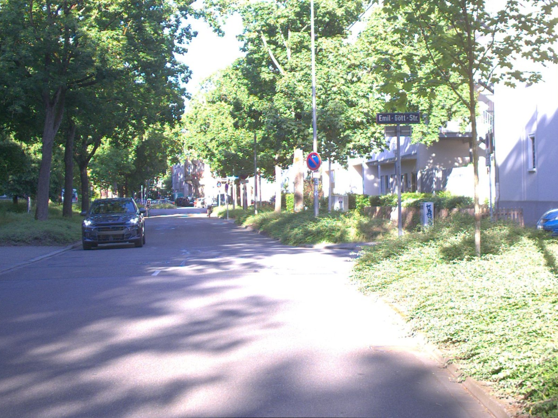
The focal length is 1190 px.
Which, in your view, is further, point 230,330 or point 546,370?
point 230,330

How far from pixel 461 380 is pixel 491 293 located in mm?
2255

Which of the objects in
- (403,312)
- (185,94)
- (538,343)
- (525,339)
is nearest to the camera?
(538,343)

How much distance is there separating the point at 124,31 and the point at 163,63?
5.77 metres

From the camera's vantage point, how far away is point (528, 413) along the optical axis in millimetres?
7700

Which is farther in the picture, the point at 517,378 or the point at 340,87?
the point at 340,87

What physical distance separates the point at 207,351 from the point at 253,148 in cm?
6152

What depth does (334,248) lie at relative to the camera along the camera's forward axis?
104 ft

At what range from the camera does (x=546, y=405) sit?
7.26 m

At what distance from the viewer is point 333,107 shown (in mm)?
41494

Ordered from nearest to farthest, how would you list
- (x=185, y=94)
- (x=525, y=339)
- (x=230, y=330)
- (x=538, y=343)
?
(x=538, y=343), (x=525, y=339), (x=230, y=330), (x=185, y=94)

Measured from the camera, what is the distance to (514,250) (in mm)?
16786

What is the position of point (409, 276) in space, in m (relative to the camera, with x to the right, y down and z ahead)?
(1.83, 0.95, 16.79)

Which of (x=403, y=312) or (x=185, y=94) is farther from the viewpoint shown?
(x=185, y=94)

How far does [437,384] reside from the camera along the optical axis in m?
9.56

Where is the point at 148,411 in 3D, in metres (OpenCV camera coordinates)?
(-0.92, 1.42, 8.42)

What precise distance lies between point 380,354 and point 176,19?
36257 mm

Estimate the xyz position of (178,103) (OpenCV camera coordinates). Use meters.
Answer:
(-4.69, -4.84, 55.41)

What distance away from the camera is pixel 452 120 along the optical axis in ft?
166

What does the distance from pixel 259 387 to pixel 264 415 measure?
3.88 ft

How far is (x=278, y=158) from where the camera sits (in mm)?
67090

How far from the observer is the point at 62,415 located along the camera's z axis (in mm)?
8274

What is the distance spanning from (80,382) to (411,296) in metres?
6.77
